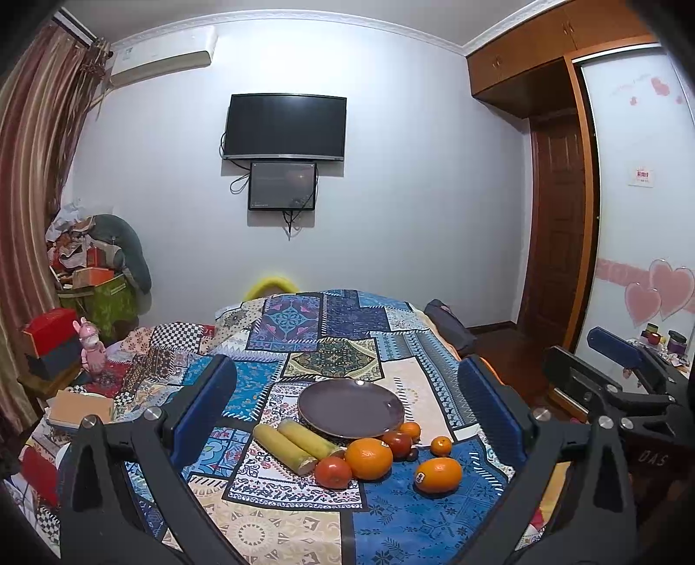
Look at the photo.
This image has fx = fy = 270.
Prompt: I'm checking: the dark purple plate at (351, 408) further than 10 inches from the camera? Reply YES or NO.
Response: YES

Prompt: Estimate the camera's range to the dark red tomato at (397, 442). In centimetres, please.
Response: approx. 34.2 centimetres

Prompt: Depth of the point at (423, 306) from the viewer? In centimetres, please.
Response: approx. 194.0 centimetres

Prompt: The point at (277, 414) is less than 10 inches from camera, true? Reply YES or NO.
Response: NO

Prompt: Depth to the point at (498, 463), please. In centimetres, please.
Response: approx. 29.6 centimetres

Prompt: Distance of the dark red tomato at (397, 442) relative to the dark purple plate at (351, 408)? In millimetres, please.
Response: approx. 138 millimetres

